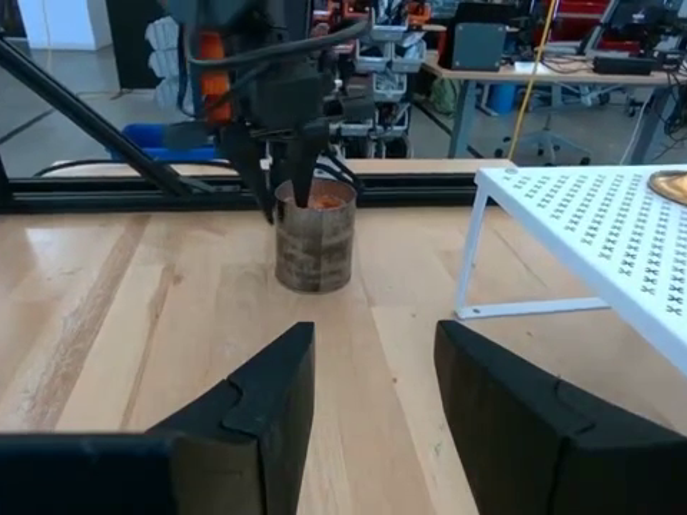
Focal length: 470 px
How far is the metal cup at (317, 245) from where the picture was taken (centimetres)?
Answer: about 41.8 cm
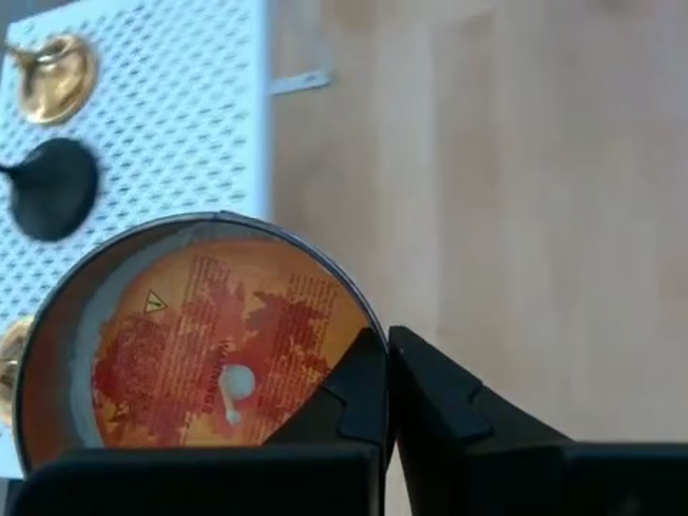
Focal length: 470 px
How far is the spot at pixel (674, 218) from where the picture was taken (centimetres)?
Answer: about 30.6 cm
